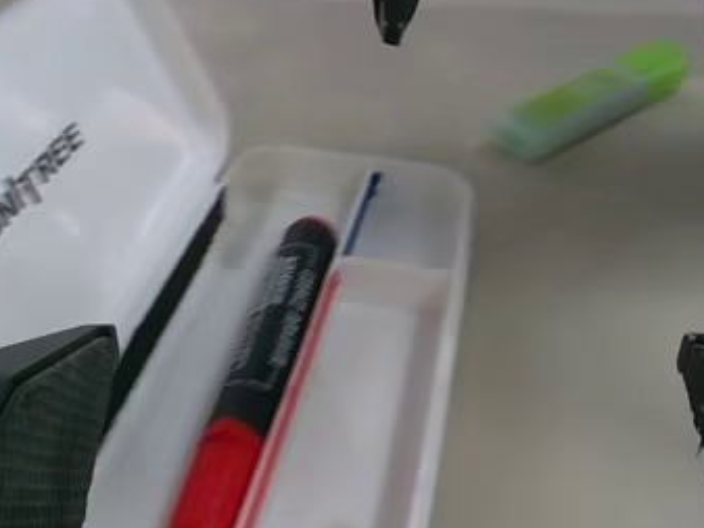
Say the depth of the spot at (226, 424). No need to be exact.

219 mm

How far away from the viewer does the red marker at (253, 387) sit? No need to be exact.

229 mm

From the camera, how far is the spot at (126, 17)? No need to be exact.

275 mm

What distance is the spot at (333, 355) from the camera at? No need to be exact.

253 mm

